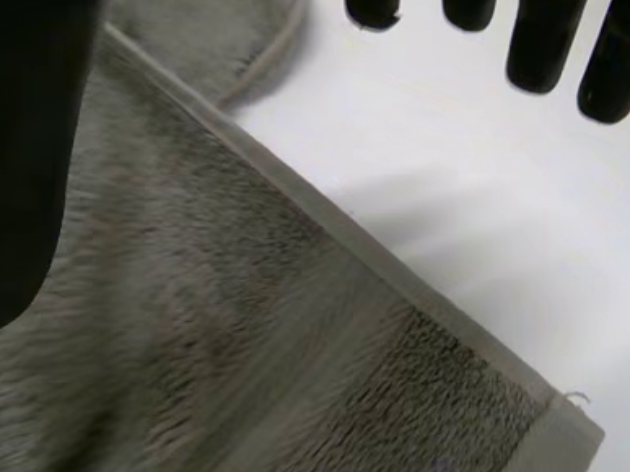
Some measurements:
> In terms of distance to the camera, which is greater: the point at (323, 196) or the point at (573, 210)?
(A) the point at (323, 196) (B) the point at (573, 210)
(B)
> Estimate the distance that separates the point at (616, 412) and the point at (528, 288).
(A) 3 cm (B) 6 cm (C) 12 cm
(B)
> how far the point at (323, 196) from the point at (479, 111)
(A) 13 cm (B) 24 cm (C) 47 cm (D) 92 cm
(A)
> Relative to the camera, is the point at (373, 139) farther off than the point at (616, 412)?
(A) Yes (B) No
(A)
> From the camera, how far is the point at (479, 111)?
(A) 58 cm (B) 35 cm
(B)
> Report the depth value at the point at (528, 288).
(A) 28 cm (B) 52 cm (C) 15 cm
(A)
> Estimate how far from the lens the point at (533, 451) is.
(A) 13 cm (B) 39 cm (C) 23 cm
(C)
